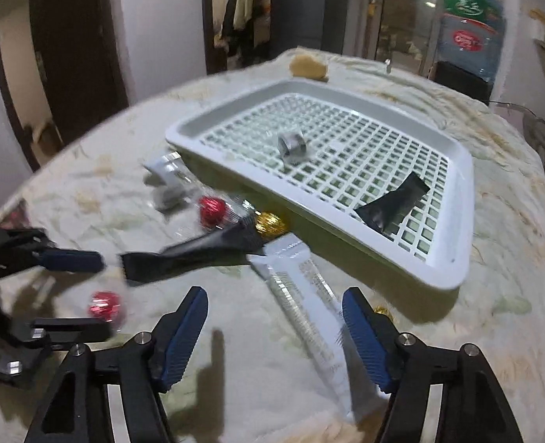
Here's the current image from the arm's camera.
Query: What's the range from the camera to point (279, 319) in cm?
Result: The distance between the lens and point (279, 319) is 14.1cm.
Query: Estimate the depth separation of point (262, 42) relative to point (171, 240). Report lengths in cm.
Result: The range offset of point (262, 42) beyond point (171, 240) is 253.3cm.
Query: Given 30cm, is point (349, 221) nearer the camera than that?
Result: Yes.
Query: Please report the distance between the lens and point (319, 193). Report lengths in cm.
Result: Point (319, 193) has a depth from the camera of 20.4cm.
